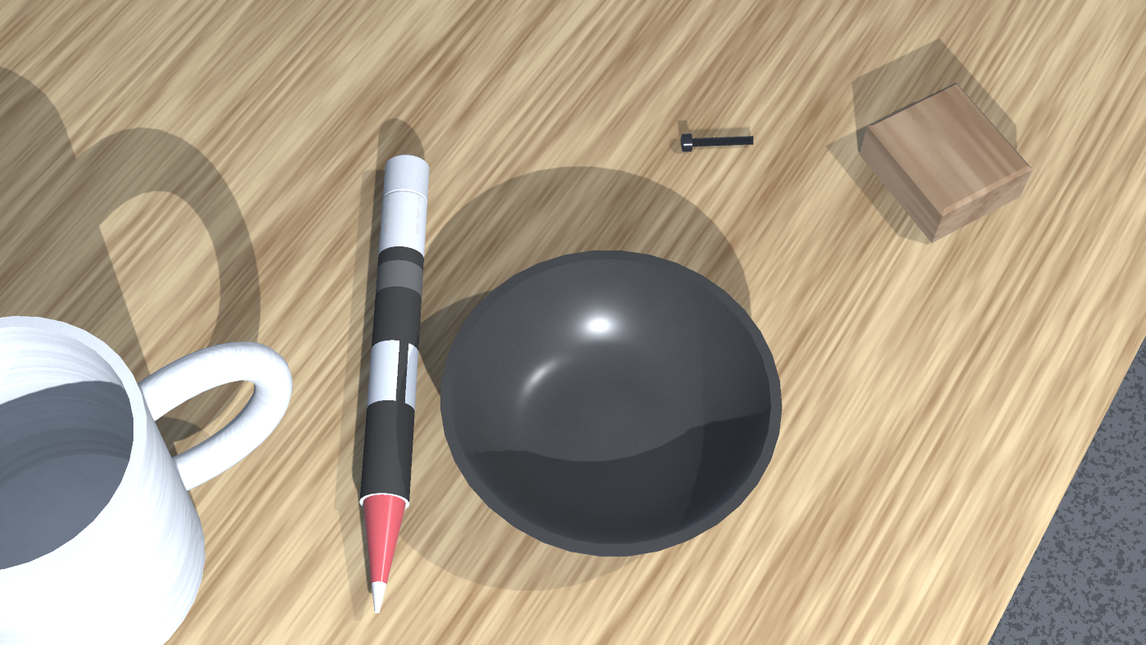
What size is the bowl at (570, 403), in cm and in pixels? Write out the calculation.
Actual size: about 9.2 cm
Edge pixels: (440, 403), (781, 403)
Size in the image = 781 - 440 = 341 px
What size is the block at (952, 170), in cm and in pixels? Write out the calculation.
Actual size: about 4.1 cm
Edge pixels: (902, 109), (987, 213)
Size in the image = sqrt((987 - 902)^2 + (213 - 109)^2) = 134 px
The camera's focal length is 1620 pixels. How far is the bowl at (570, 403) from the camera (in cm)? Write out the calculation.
Depth = focal length * actual size / size in the image = 1620 * 9.2 / 341 = 43.7 cm
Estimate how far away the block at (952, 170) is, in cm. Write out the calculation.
Depth = focal length * actual size / size in the image = 1620 * 4.1 / 134 = 49.6 cm
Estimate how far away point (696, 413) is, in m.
0.462
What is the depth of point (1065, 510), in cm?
113.5
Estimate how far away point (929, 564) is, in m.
0.447
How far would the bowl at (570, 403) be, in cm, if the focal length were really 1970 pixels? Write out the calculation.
Depth = focal length * actual size / size in the image = 1970 * 9.2 / 341 = 53.1 cm
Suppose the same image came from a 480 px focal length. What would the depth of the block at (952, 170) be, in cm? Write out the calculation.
Depth = focal length * actual size / size in the image = 480 * 4.1 / 134 = 14.7 cm
